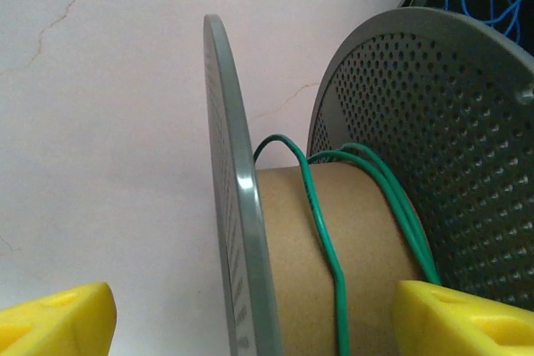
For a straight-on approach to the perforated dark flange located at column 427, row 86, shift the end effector 6 centimetres to the right and 5 centimetres up.
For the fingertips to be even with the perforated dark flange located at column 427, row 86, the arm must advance 5 centimetres.
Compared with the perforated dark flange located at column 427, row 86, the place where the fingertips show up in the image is lower.
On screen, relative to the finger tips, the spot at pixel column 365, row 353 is lower.
